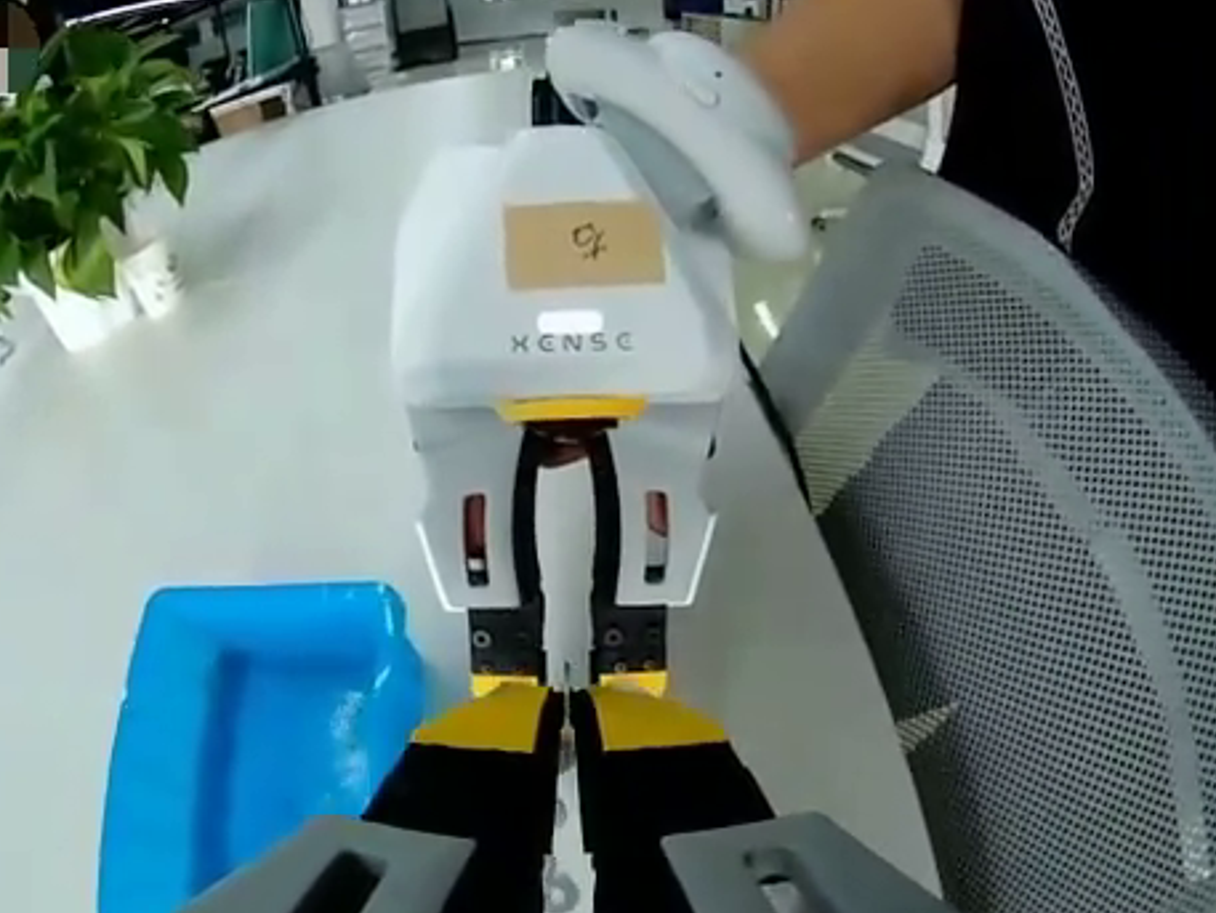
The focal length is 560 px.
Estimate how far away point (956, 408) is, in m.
0.23
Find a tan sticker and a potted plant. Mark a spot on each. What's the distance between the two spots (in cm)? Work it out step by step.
Tan sticker: pixel (586, 243), depth ~ 8.6 cm
Potted plant: pixel (131, 131), depth ~ 33.2 cm
Difference in the image plane ~ 45.5 cm
Depth difference = 33.2 - 8.6 = 24.6 cm
Total distance = sqrt(difference in the image plane**2 + depth difference**2) = sqrt(45.5**2 + 24.6**2) = 51.7 cm
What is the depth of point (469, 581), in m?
0.16
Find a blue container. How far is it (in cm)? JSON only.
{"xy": [272, 698], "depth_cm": 20.4}
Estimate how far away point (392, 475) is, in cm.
29.8
